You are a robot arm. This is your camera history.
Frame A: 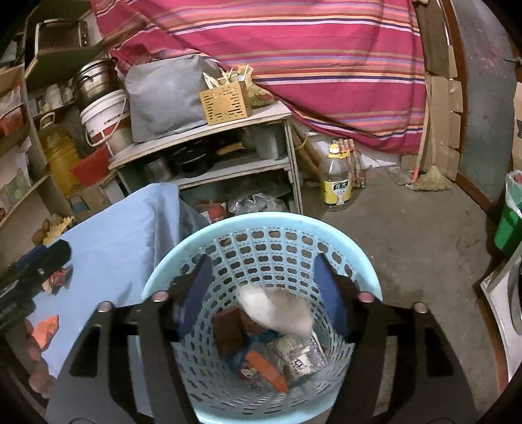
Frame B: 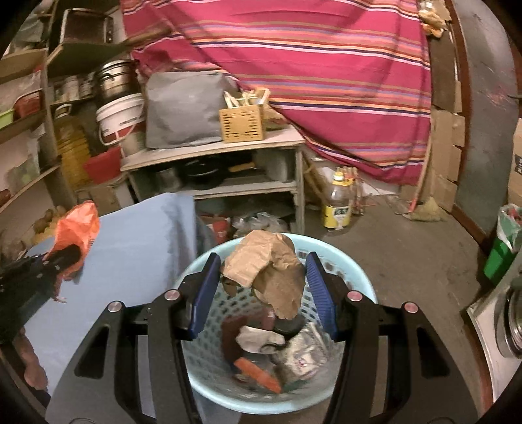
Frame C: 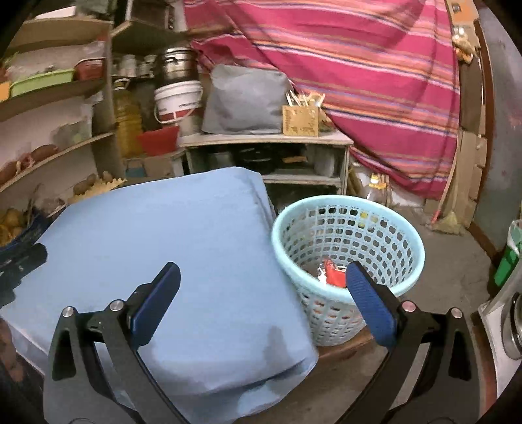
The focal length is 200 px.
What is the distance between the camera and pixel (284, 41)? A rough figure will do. 83 cm.
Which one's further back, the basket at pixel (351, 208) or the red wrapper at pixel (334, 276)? The basket.
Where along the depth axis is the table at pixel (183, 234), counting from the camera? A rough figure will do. 34 cm.
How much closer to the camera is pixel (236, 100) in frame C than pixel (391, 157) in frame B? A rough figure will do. 19 cm.
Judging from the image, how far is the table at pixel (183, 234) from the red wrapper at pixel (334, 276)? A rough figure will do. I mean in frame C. 28 cm.
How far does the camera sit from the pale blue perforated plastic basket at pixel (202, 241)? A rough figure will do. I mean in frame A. 26 cm.
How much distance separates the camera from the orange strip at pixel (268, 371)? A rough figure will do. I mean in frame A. 20 cm.
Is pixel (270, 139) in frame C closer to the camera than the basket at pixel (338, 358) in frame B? No.
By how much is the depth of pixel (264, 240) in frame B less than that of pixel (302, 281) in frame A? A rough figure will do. 18 cm.
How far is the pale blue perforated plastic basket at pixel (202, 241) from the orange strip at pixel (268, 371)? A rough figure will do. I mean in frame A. 20 cm.
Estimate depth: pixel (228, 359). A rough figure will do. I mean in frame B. 29 cm.
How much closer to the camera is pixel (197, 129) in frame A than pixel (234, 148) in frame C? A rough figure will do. 33 cm.
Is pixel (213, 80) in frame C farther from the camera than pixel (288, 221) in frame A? Yes.
